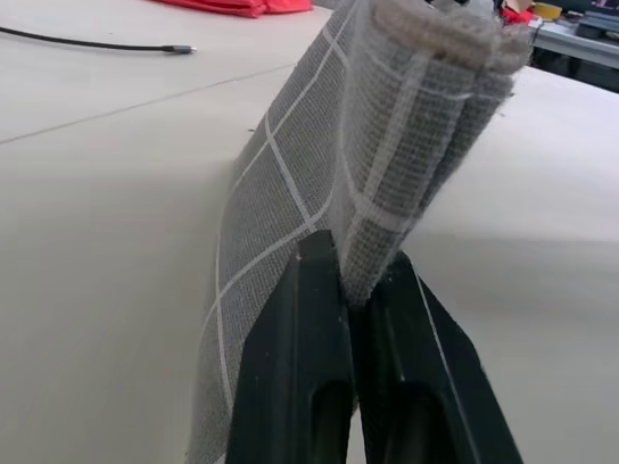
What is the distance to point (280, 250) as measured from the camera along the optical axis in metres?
0.116

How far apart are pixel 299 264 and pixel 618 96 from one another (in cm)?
72.4

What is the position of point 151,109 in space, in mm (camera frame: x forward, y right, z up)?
(309, -112, 86)

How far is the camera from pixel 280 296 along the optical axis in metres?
0.066

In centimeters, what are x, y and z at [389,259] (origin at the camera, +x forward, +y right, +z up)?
(6.7, 1.2, -0.4)

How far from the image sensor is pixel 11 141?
9.77 inches

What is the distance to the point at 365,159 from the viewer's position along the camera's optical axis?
62mm

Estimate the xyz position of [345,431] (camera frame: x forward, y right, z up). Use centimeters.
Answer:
(6.3, 0.5, -2.8)

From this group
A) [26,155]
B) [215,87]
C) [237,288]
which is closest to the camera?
[237,288]

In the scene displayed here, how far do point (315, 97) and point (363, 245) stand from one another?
84 millimetres

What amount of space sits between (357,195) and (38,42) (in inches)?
17.11

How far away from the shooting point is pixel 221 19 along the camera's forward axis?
0.554 metres

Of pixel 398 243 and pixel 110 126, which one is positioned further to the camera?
pixel 110 126

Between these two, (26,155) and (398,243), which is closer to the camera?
(398,243)

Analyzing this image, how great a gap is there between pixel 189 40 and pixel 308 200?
1.351 ft

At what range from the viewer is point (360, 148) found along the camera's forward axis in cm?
6.3

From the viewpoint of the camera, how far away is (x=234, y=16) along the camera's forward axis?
58.3cm

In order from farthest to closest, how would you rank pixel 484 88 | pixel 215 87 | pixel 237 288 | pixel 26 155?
pixel 215 87, pixel 26 155, pixel 237 288, pixel 484 88

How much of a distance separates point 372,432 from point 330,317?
0.061ft

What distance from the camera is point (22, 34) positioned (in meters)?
0.384

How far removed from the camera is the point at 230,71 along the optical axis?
40.0cm
